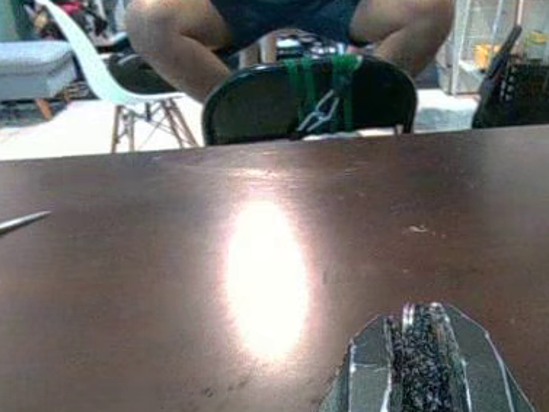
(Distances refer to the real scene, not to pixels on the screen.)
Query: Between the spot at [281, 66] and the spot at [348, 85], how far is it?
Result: 12.6 centimetres
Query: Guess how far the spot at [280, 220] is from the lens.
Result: 58.1 centimetres
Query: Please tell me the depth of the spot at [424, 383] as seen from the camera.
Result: 8.1 centimetres
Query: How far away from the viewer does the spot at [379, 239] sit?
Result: 52.7 centimetres
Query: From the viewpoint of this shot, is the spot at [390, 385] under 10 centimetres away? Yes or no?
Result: yes
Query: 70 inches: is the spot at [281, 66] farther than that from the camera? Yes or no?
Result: no
